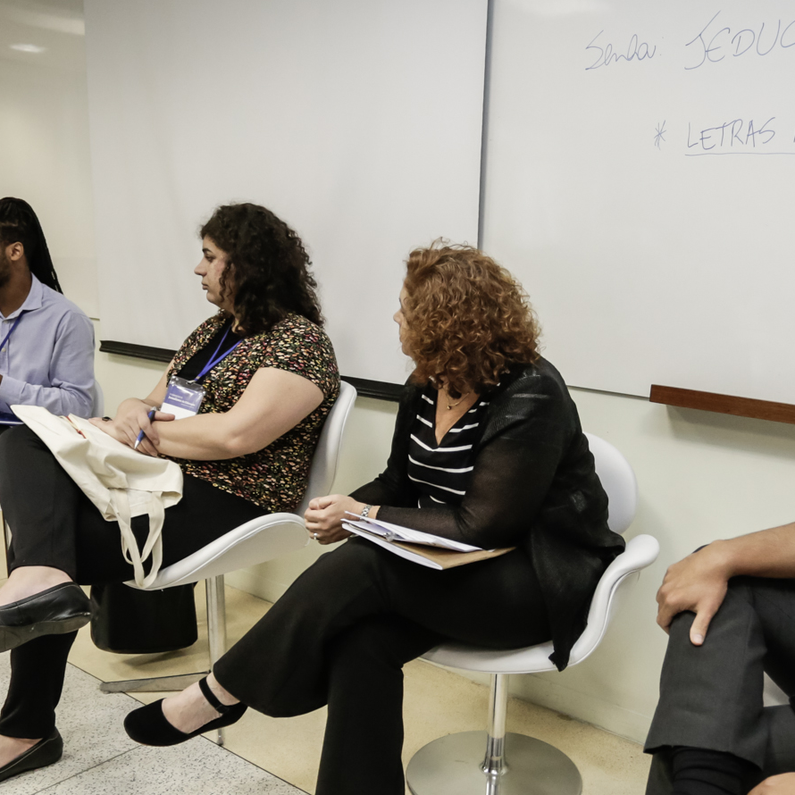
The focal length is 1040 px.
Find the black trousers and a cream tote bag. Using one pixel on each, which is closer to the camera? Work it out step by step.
Black trousers: at (770, 735), depth ~ 132.4 cm
Cream tote bag: at (112, 481), depth ~ 182.1 cm
Compare the depths: 132.4 < 182.1
Closer: black trousers
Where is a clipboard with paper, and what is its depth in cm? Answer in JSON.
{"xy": [418, 544], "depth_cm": 164.6}
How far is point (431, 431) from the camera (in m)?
1.83
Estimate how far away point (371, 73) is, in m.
2.29
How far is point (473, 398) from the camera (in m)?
1.77
